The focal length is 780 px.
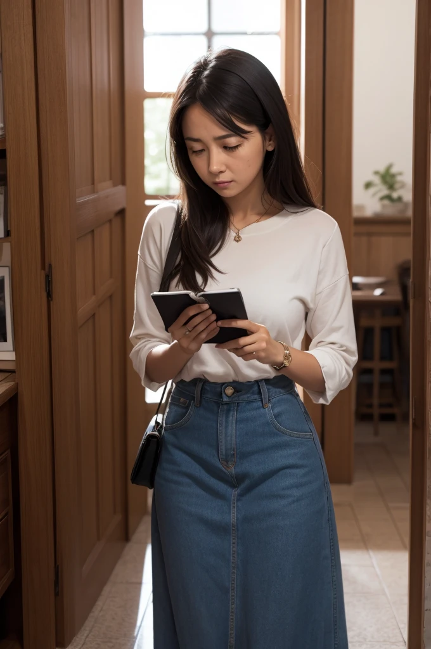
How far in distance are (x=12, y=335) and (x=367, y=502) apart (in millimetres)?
2303

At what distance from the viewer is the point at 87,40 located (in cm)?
268

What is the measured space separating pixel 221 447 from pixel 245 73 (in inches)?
32.8

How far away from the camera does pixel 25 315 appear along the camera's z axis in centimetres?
239

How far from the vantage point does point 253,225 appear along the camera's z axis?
188 centimetres

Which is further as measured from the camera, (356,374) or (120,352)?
(356,374)

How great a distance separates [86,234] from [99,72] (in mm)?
618

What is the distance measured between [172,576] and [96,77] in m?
1.82

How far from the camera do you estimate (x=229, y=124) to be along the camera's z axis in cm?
170

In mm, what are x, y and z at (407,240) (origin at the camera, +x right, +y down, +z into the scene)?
(1376, -603, 5578)

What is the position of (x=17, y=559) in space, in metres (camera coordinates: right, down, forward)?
(-0.64, 0.76, 2.50)

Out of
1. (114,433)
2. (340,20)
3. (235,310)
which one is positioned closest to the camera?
(235,310)

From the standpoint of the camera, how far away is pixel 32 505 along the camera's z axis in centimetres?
245

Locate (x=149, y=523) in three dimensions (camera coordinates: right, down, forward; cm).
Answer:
(-31, 94, 367)

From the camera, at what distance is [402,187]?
5.72 meters

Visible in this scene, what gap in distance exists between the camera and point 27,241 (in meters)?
2.36

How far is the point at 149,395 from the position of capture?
415 cm

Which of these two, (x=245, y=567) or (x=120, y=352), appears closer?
(x=245, y=567)

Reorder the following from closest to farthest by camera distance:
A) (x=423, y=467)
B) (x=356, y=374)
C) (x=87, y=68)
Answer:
(x=423, y=467) < (x=87, y=68) < (x=356, y=374)

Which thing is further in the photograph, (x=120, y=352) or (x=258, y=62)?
(x=120, y=352)

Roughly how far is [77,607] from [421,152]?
1.87 metres

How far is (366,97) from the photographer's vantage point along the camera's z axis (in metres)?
5.67

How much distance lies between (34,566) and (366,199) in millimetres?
4127
